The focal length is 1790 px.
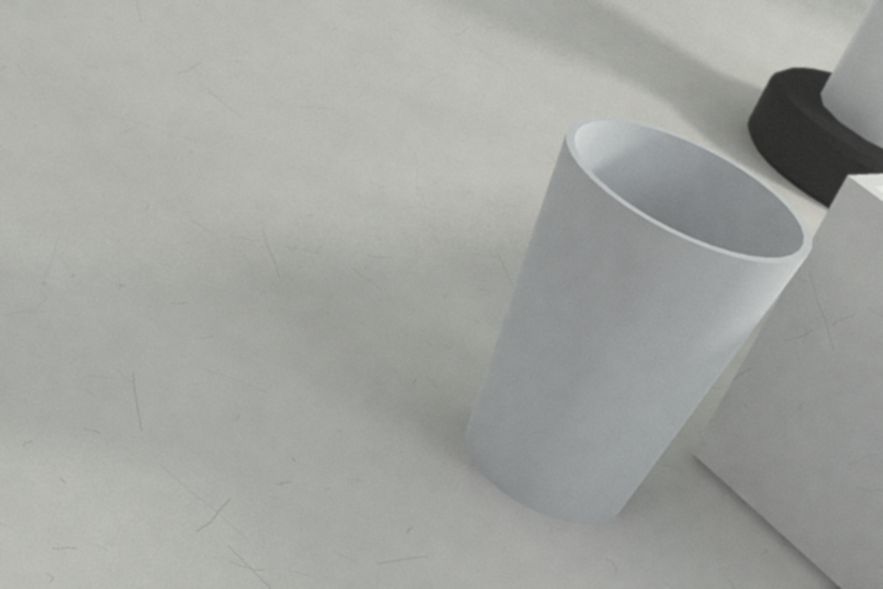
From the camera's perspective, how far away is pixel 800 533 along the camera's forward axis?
0.623 meters

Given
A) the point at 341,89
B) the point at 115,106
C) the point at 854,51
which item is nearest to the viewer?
the point at 115,106

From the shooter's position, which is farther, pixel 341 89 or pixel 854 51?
pixel 854 51

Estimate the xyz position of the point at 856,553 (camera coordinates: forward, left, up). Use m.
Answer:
(0.608, -0.141, -0.088)

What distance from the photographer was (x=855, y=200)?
599mm

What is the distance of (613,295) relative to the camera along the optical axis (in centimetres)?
53.7

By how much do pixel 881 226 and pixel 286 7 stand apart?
15.07 inches

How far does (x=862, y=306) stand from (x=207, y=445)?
22.4 centimetres

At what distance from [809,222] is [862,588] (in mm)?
337

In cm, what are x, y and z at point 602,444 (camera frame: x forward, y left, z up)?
(56.5, -5.1, -4.7)

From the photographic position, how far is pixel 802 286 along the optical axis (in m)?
0.616

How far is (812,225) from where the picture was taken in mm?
910

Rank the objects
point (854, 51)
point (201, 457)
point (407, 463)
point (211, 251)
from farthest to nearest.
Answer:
point (854, 51) > point (211, 251) > point (407, 463) > point (201, 457)

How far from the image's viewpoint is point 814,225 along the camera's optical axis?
0.911 m

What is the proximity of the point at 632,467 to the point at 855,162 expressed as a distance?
399 millimetres

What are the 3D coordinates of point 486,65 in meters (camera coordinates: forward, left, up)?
(0.922, -0.023, 0.118)

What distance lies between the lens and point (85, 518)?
0.491 meters

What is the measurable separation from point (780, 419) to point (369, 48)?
338mm

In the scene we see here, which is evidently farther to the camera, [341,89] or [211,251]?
[341,89]

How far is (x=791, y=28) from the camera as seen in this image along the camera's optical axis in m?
1.222

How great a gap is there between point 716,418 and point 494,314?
9.8cm

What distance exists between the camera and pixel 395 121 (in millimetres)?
814
